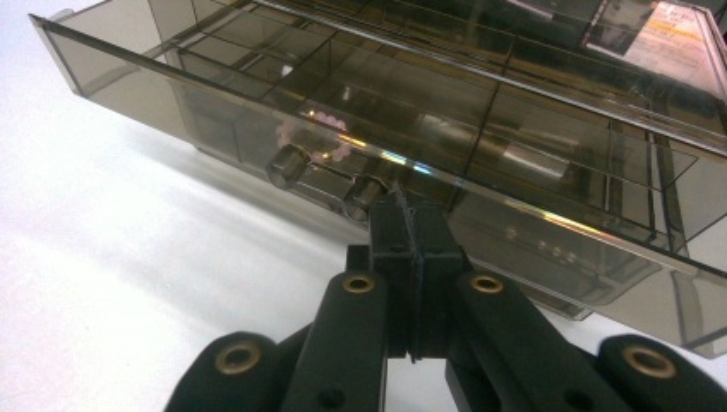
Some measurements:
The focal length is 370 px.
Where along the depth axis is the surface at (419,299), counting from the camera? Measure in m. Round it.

0.08 metres.

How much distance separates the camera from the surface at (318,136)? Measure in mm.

Its depth is about 111 millimetres.

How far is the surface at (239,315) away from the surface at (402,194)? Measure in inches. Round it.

Close to 4 inches.

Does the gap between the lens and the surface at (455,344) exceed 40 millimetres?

Yes.

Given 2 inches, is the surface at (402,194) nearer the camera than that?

No.

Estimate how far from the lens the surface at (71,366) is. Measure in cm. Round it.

Roughly 15 centimetres.

